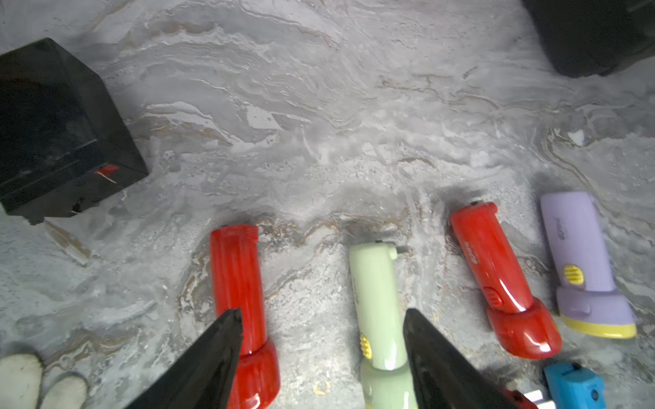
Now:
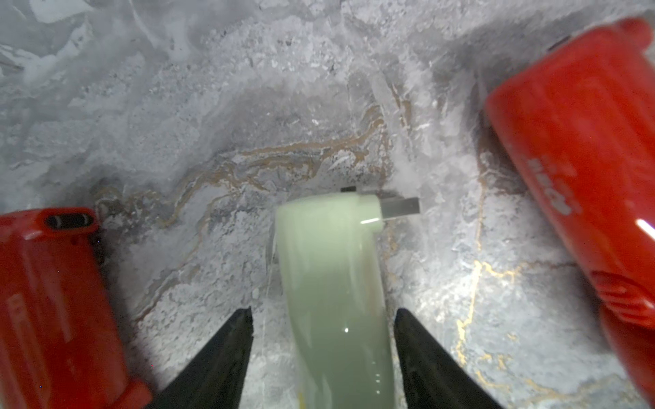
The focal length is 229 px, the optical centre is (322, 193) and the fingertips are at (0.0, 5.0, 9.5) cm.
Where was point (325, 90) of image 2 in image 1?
[388, 195]
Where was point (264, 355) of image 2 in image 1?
[338, 326]
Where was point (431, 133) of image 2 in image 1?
[428, 223]
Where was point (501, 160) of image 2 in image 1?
[454, 240]
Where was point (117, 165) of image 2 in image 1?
[275, 207]
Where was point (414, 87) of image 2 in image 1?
[423, 203]
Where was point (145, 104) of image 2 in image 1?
[299, 180]
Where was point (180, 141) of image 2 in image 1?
[314, 202]
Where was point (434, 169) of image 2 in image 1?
[428, 239]
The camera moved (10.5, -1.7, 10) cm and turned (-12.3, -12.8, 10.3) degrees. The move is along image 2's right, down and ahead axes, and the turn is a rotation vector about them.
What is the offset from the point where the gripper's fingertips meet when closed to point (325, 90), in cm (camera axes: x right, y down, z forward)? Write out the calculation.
Same point in image 1: (388, 195)
Lens distortion: small
Without the rotation = (388, 195) rotated by (12.3, 12.8, -10.3) degrees = (446, 124)
Disparity in x = 446 - 325 = 121 px
Pixels from centre = 446 - 322 = 124 px
Depth = (focal length · move right - pixels from centre · move ahead) / disparity = (229 · 10.5 - 124 · 10) / 121 = (2404.5 - 1240) / 121 = 1164.5 / 121 = 9.6 cm
Right of the camera ≈ 0.1 cm
Down from the camera ≈ -4.0 cm
From the fingertips = (right, down, depth) - fingertips = (0.1, -4.0, 9.6) - (0.0, 5.0, 9.5) = (0.1, -9.0, 0.1) cm
Would closing now pinch that exact spot? no
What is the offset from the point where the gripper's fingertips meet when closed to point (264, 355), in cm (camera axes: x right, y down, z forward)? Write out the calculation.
Same point in image 1: (338, 326)
Lens distortion: small
Without the rotation = (338, 326) rotated by (12.3, 12.8, -10.3) degrees = (406, 263)
Disparity in x = 406 - 264 = 142 px
Pixels from centre = 406 - 322 = 84 px
Depth = (focal length · move right - pixels from centre · move ahead) / disparity = (229 · 10.5 - 84 · 10) / 142 = (2404.5 - 840) / 142 = 1564.5 / 142 = 11.0 cm
Right of the camera ≈ -2.8 cm
Down from the camera ≈ 7.3 cm
From the fingertips = (right, down, depth) - fingertips = (-2.8, 7.3, 11.0) - (0.0, 5.0, 9.5) = (-2.8, 2.3, 1.5) cm
Would closing now pinch that exact spot? no
